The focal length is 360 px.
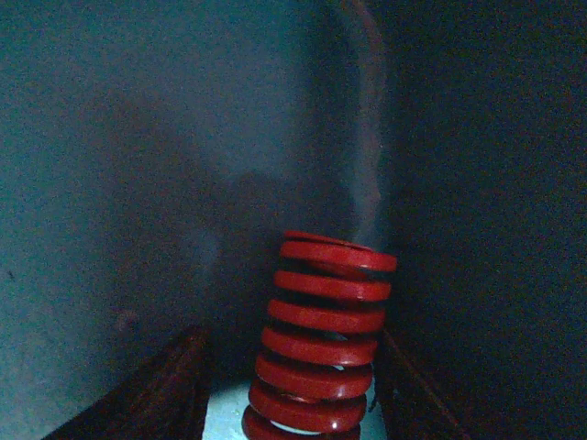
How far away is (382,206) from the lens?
11.0cm

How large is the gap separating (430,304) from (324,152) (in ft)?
0.169

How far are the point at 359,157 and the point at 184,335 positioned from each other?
0.070 meters

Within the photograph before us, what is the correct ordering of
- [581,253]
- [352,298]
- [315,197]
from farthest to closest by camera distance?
1. [315,197]
2. [352,298]
3. [581,253]

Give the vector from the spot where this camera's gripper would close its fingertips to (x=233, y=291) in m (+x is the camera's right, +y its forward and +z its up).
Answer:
(-0.017, 0.003, 0.013)

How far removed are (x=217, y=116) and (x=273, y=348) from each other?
62 mm

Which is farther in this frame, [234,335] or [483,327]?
[234,335]

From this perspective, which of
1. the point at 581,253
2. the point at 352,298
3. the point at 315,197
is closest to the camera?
the point at 581,253

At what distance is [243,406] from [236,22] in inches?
4.22

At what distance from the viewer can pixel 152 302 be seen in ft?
0.303

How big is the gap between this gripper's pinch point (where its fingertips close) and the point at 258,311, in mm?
13

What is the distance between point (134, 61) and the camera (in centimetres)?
9.1

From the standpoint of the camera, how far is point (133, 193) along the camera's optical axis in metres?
0.091

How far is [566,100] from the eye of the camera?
0.213 ft

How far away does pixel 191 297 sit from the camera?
9.5 cm

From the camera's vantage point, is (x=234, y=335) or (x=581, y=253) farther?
(x=234, y=335)

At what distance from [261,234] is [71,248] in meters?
0.048

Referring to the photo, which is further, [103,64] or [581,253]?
[103,64]

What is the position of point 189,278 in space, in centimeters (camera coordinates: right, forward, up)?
(-2.7, 9.5, -1.6)

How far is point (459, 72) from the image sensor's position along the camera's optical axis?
88 millimetres

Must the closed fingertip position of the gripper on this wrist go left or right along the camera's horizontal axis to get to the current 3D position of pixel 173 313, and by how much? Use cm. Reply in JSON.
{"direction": "left", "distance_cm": 3.2}

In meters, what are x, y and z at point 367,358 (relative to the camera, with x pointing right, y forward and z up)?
(0.018, 0.081, -0.032)

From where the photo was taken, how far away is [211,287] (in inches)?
3.81

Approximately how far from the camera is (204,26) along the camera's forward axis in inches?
3.77

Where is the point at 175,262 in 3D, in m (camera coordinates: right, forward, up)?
(-0.030, 0.094, -0.012)

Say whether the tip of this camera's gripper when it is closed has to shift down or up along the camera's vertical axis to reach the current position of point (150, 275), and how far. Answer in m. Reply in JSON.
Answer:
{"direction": "up", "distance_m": 0.018}

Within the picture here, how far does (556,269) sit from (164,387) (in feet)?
0.244
